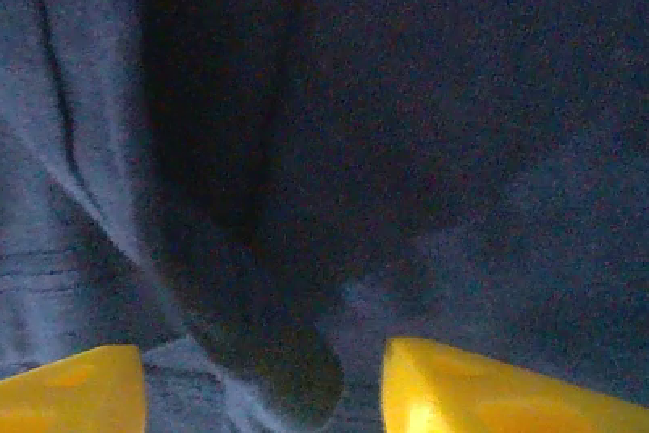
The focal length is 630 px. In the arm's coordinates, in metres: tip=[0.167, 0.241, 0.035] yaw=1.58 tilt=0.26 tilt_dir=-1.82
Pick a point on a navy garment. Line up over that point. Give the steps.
Navy garment: at (272, 231)
Where the gripper would land: (294, 282)
Gap right in the image ≈ -0.005 m
Gap up in the image ≈ 0.009 m
Image right, in the arm's axes = (cos(yaw), sin(yaw)) = (cos(1.58), sin(1.58)) = (-0.009, 1.000)
Image up, in the arm's axes = (-sin(yaw), cos(yaw)) = (-1.000, -0.009)
Move = gap right × image right + gap up × image up = -0.005 × (-0.009, 1.000) + 0.009 × (-1.000, -0.009) = (-0.009, -0.005) m
Goal = tip + move = (0.167, 0.241) + (-0.009, -0.005) = (0.158, 0.236) m
Distance to move = √((-0.009)² + (-0.005)²) = 0.010 m
Lined up to begin with (within 0.02 m)? 0.010 < 0.02, so yes
